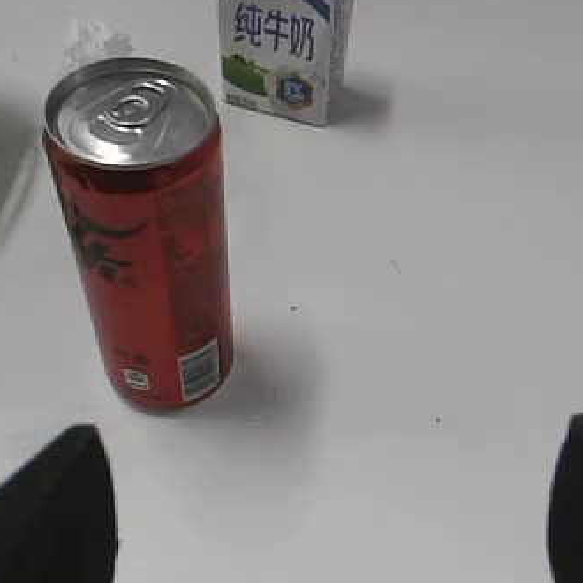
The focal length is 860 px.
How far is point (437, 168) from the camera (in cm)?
47.5
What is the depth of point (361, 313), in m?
0.41
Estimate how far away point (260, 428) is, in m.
0.37
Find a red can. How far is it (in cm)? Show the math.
Location: (135, 151)
Endpoints: (75, 252), (224, 212)
Size in the image = √((224 - 75)² + (252 - 212)²) = 154 px
Real size ≈ 5.1 cm
Depth = focal length × real size / size in the image = 860 × 5.1 / 154 = 28.5 cm
